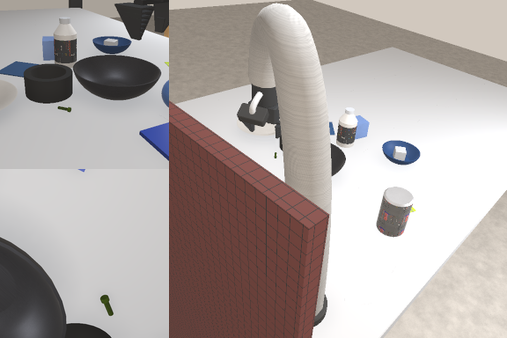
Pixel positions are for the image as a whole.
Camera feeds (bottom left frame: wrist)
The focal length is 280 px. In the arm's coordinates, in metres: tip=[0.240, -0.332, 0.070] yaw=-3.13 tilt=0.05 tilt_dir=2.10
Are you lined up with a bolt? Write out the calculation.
Bolt: at (107, 304)
Spot straight below the gripper: (84, 176)
Gap right in the picture ~ 0.025 m
Gap up in the picture ~ -0.135 m
Picture right, in the arm's axes = (cos(yaw), sin(yaw)) = (cos(-3.13), sin(-3.13)) = (-1.000, -0.012)
Picture up, in the arm's axes = (-sin(yaw), cos(yaw)) = (0.012, -1.000)
Move = gap right * picture right + gap up * picture up = 0.025 * (-1.000, -0.012) + (-0.135) * (0.012, -1.000) = (-0.027, 0.135) m
Target = tip + move = (0.240, -0.332) + (-0.027, 0.135) = (0.213, -0.197) m
Distance to move = sqrt((-0.027)**2 + 0.135**2) = 0.138 m
Lined up (within 0.02 m)? 0.138 >= 0.02, so no
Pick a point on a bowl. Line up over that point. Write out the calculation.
Bowl: at (11, 280)
Spot straight below the gripper: (84, 176)
Gap right in the picture ~ -0.073 m
Gap up in the picture ~ -0.106 m
Picture right, in the arm's axes = (cos(yaw), sin(yaw)) = (cos(-3.13), sin(-3.13)) = (-1.000, -0.012)
Picture up, in the arm's axes = (-sin(yaw), cos(yaw)) = (0.012, -1.000)
Move = gap right * picture right + gap up * picture up = -0.073 * (-1.000, -0.012) + (-0.106) * (0.012, -1.000) = (0.072, 0.107) m
Target = tip + move = (0.240, -0.332) + (0.072, 0.107) = (0.312, -0.225) m
Distance to move = sqrt(0.072**2 + 0.107**2) = 0.129 m
Lined up to begin with (within 0.02 m)? 0.129 >= 0.02, so no
